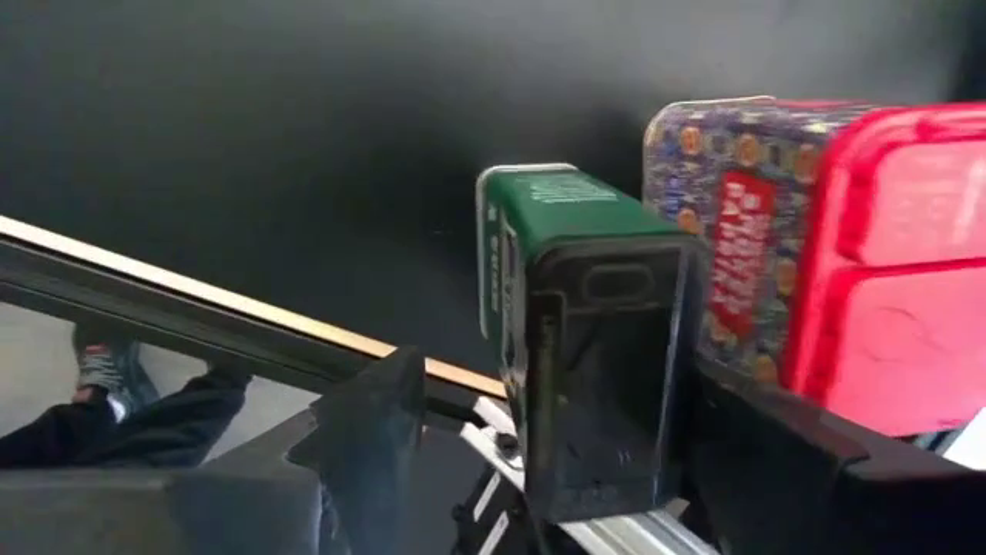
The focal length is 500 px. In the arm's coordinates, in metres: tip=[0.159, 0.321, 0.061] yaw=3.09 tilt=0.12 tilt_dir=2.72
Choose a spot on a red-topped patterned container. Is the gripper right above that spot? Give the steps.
Red-topped patterned container: at (863, 262)
Where the gripper would land: (547, 365)
Gap right in the image ≈ 0.058 m
Gap up in the image ≈ 0.026 m
Image right, in the arm's axes = (cos(yaw), sin(yaw)) = (cos(3.09), sin(3.09)) = (-0.999, 0.052)
Image up, in the arm's axes = (-sin(yaw), cos(yaw)) = (-0.052, -0.999)
Move = gap right × image right + gap up × image up = 0.058 × (-0.999, 0.052) + 0.026 × (-0.052, -0.999) = (-0.059, -0.023) m
Target = tip + move = (0.159, 0.321) + (-0.059, -0.023) = (0.100, 0.298) m
Length of the move = √((-0.059)² + (-0.023)²) = 0.063 m
Lined up (within 0.02 m)? 0.063 ≥ 0.02, so no
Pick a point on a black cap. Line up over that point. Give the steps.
Black cap: at (593, 339)
Where the gripper would land: (547, 365)
Gap right in the image ≈ 0.004 m
Gap up in the image ≈ 0.015 m
Image right, in the arm's axes = (cos(yaw), sin(yaw)) = (cos(3.09), sin(3.09)) = (-0.999, 0.052)
Image up, in the arm's axes = (-sin(yaw), cos(yaw)) = (-0.052, -0.999)
Move = gap right × image right + gap up × image up = 0.004 × (-0.999, 0.052) + 0.015 × (-0.052, -0.999) = (-0.005, -0.015) m
Target = tip + move = (0.159, 0.321) + (-0.005, -0.015) = (0.154, 0.306) m
Length of the move = √((-0.005)² + (-0.015)²) = 0.016 m
Lined up before moving (within 0.02 m)? 0.016 < 0.02, so yes
